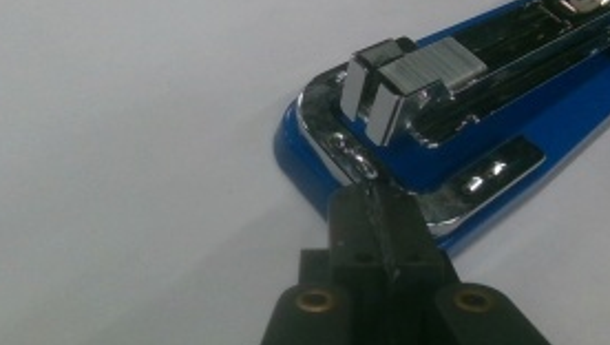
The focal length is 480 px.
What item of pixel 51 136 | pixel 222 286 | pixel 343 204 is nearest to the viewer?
pixel 343 204

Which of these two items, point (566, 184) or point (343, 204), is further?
point (566, 184)

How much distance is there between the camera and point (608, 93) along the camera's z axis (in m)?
0.143

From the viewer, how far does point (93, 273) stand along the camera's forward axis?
4.31 inches

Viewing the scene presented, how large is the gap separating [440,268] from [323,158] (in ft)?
0.167

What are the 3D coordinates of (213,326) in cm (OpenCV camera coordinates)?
(-2.0, 3.4, 10.4)

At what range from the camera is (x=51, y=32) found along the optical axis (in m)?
0.153

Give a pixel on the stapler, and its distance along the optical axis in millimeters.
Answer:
(518,96), 118 millimeters

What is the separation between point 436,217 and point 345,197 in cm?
2.8

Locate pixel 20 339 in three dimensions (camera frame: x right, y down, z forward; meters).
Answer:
(-0.059, 0.035, 0.100)

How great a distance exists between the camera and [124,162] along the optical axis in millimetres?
127

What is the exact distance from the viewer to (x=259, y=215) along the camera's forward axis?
0.397 feet

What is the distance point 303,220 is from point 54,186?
0.063 m

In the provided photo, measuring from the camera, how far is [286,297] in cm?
7.0

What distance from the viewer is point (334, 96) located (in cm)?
12.1

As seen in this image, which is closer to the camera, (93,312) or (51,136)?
(93,312)

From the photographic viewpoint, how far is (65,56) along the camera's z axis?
0.147 meters
